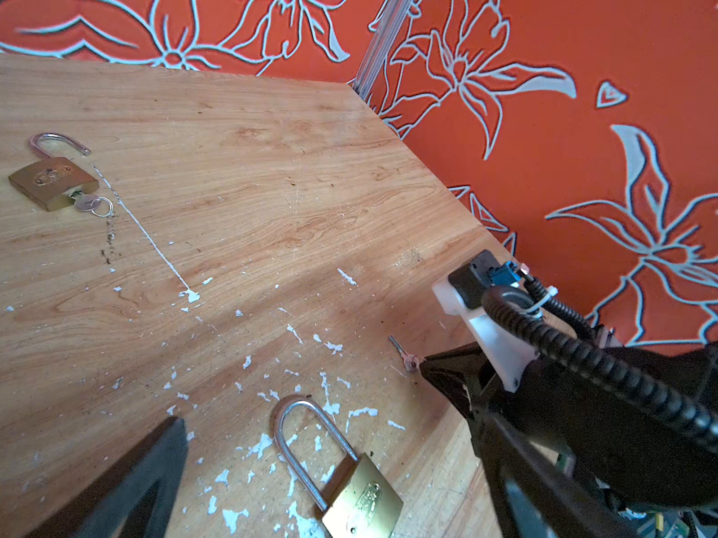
Operator: Suppose the loose key located at (403, 354) is rotated so it points at the small padlock located at (53, 182). Does it then point left or right in the camera's view? Return JSON.
Robot: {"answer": "left"}
Operator: To stop the loose key located at (403, 354) from being pushed sideways into the small padlock located at (53, 182), which side of the loose key located at (403, 354) should a stopper go on, left or right, as the camera sees it? Return JSON.
Robot: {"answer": "left"}
